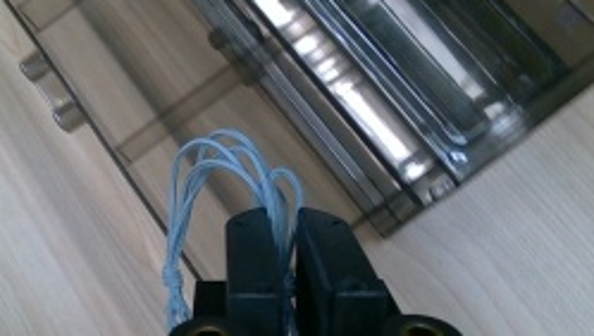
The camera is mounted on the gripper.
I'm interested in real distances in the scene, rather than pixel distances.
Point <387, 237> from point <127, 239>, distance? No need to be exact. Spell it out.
Thirteen centimetres

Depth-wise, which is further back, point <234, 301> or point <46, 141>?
Point <46, 141>

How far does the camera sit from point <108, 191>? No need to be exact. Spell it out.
Twenty-six centimetres

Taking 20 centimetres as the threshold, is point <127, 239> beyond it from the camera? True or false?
True

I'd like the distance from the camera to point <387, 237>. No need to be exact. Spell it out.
Twenty-six centimetres

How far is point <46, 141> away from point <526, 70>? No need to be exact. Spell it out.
Twenty-six centimetres

